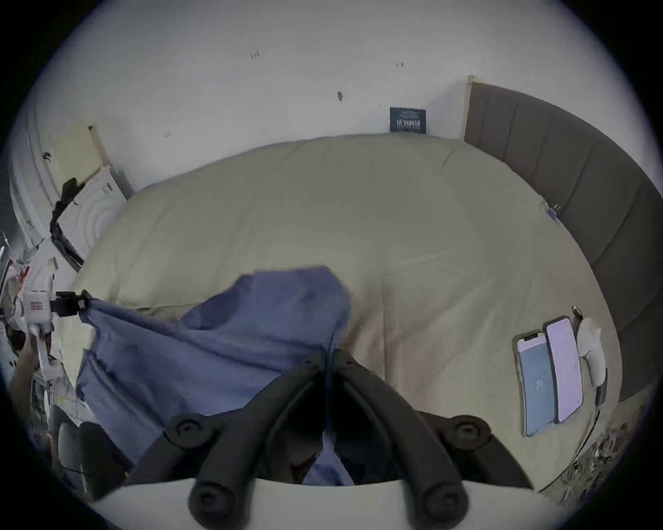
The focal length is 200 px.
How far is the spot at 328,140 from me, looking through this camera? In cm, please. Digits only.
68.2
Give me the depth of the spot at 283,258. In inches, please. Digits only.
11.9
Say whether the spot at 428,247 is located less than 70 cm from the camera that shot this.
yes
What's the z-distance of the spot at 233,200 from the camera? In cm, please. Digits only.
45.1
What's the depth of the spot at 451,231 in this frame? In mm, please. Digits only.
293
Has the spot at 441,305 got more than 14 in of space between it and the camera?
no
